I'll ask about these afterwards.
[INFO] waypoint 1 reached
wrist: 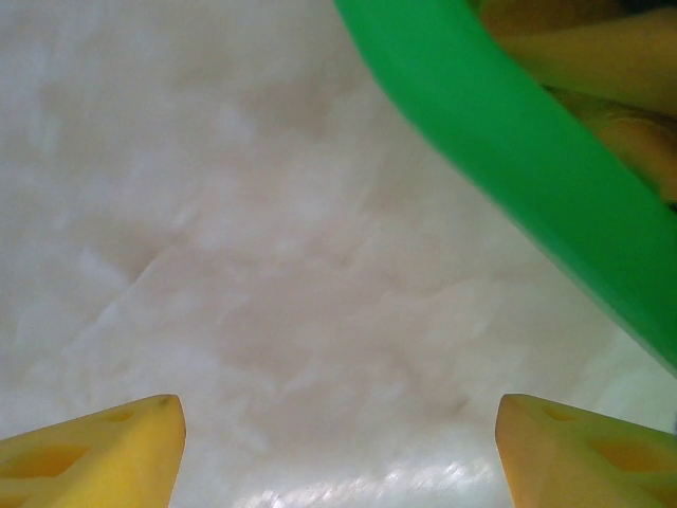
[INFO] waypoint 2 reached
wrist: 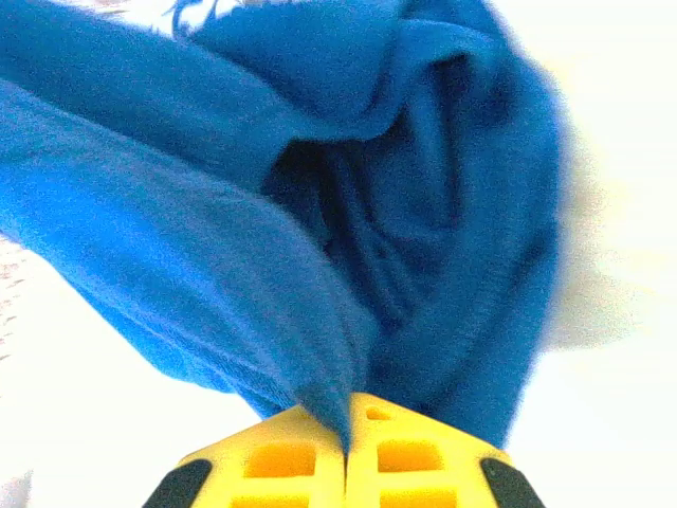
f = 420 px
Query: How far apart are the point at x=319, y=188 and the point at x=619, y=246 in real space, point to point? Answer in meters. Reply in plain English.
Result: They're about 0.130 m apart.
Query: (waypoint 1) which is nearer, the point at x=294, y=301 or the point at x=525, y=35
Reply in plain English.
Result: I'd say the point at x=525, y=35.
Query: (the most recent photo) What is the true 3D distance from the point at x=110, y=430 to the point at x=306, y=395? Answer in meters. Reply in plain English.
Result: Roughly 0.454 m in a straight line.
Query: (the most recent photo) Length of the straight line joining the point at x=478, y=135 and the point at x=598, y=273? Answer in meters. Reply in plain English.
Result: My estimate is 0.076 m.
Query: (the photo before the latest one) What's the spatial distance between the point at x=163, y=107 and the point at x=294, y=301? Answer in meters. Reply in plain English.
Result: I'd say 0.093 m.
